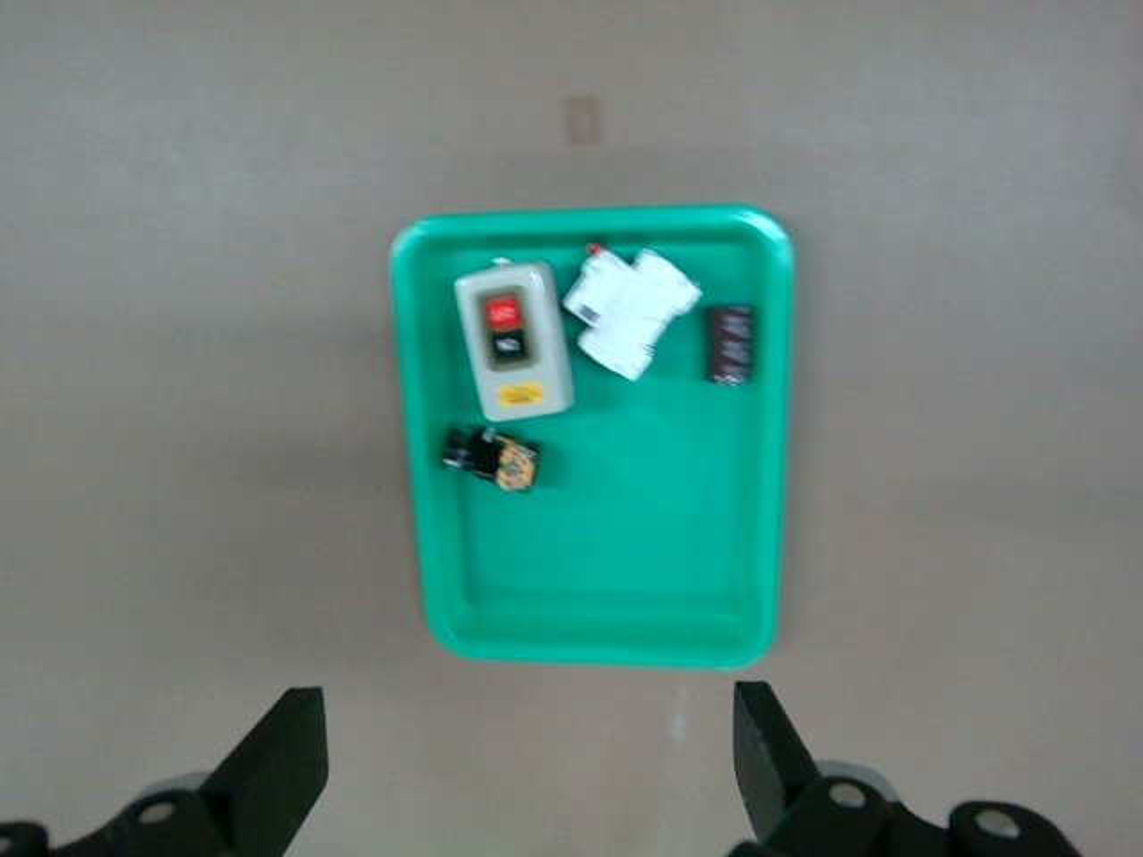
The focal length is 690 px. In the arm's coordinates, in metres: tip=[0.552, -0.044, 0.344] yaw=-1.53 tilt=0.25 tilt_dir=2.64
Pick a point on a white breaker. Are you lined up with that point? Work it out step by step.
White breaker: pixel (631, 306)
Where the gripper would land: (624, 379)
Error right in the picture ≈ 0.006 m
Error up in the picture ≈ 0.055 m
Picture right, in the arm's axes = (cos(yaw), sin(yaw)) = (cos(-1.53), sin(-1.53)) = (0.041, -0.999)
Picture up, in the arm's axes = (-sin(yaw), cos(yaw)) = (0.999, 0.041)
Move = error right · picture right + error up · picture up = 0.006 · (0.041, -0.999) + 0.055 · (0.999, 0.041) = (0.055, -0.004) m
Goal = tip + move = (0.552, -0.044) + (0.055, -0.004) = (0.607, -0.048) m
Distance to move = √(0.055² + (-0.004)²) = 0.055 m
Lined up (within 0.02 m)? 0.055 ≥ 0.02, so no
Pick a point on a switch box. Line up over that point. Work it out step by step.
Switch box: pixel (511, 340)
Where the gripper would land: (624, 379)
Error right in the picture ≈ -0.069 m
Error up in the picture ≈ 0.036 m
Picture right, in the arm's axes = (cos(yaw), sin(yaw)) = (cos(-1.53), sin(-1.53)) = (0.041, -0.999)
Picture up, in the arm's axes = (-sin(yaw), cos(yaw)) = (0.999, 0.041)
Move = error right · picture right + error up · picture up = -0.069 · (0.041, -0.999) + 0.036 · (0.999, 0.041) = (0.033, 0.070) m
Goal = tip + move = (0.552, -0.044) + (0.033, 0.070) = (0.585, 0.026) m
Distance to move = √(0.033² + 0.070²) = 0.077 m
Lined up to begin with (within 0.02 m)? 0.077 ≥ 0.02, so no
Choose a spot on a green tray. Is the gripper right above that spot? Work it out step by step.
Green tray: pixel (608, 574)
Where the gripper would land: (624, 379)
Error right in the picture ≈ -0.012 m
Error up in the picture ≈ -0.154 m
Picture right, in the arm's axes = (cos(yaw), sin(yaw)) = (cos(-1.53), sin(-1.53)) = (0.041, -0.999)
Picture up, in the arm's axes = (-sin(yaw), cos(yaw)) = (0.999, 0.041)
Move = error right · picture right + error up · picture up = -0.012 · (0.041, -0.999) + (-0.154) · (0.999, 0.041) = (-0.154, 0.006) m
Goal = tip + move = (0.552, -0.044) + (-0.154, 0.006) = (0.398, -0.038) m
Distance to move = √((-0.154)² + 0.006²) = 0.154 m
Lined up (within 0.02 m)? 0.154 ≥ 0.02, so no
